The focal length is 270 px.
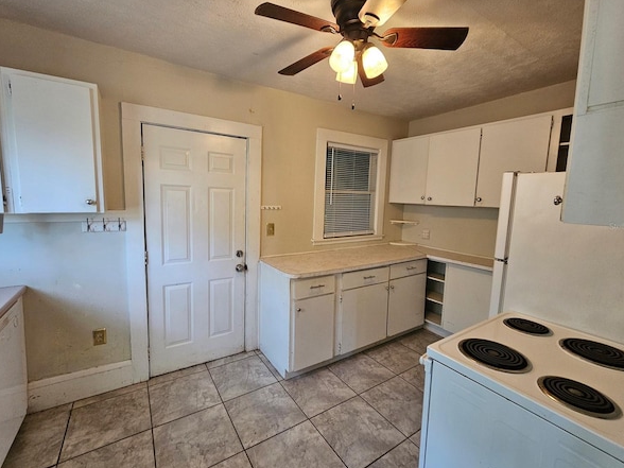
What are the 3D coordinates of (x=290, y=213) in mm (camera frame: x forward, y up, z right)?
(2718, 208, -218)

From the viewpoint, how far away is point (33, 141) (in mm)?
1480

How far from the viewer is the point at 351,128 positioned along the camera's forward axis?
300 centimetres

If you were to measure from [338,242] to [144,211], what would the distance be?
188 cm

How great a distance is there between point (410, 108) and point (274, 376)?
118 inches

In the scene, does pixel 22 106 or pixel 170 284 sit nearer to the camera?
pixel 22 106

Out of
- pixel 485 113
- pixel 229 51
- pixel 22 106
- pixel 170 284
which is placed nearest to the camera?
pixel 22 106

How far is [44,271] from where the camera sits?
179 cm

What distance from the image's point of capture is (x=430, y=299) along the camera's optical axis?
3.12m

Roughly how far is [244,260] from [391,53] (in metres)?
1.99

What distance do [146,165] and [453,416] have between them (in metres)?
2.39

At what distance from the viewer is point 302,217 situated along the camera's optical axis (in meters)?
2.79

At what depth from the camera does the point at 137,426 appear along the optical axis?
5.84 feet

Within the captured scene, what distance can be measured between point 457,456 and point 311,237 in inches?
80.4

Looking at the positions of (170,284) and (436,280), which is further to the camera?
(436,280)

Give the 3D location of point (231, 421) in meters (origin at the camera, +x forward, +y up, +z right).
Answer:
(1.84, -1.24, -0.53)

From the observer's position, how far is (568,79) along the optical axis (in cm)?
219

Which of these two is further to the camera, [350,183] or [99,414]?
[350,183]

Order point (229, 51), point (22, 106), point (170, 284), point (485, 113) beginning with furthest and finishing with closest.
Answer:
point (485, 113) > point (170, 284) > point (229, 51) > point (22, 106)

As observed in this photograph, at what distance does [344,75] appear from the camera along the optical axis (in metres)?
1.36

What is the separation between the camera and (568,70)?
203 cm

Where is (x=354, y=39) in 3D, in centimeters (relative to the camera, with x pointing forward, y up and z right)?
(129, 94, 21)

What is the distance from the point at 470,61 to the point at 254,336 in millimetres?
2877
